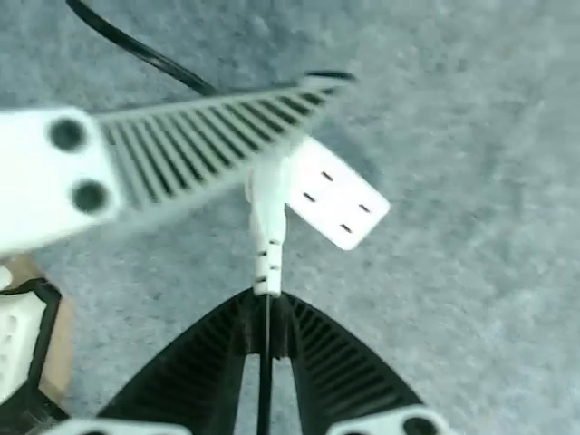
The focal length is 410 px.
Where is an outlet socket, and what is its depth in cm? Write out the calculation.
Pixel: (337, 207)
Edges: (291, 163), (372, 230)
Apparent span = √((372 - 291)² + (230 - 163)²) = 105 px
Physical span ≈ 4.5 cm
Distance from the camera = focal length · physical span / apparent span = 410 · 4.5 / 105 = 17.6 cm
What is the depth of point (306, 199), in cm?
17.0
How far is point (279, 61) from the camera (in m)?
0.173
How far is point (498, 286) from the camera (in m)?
0.205
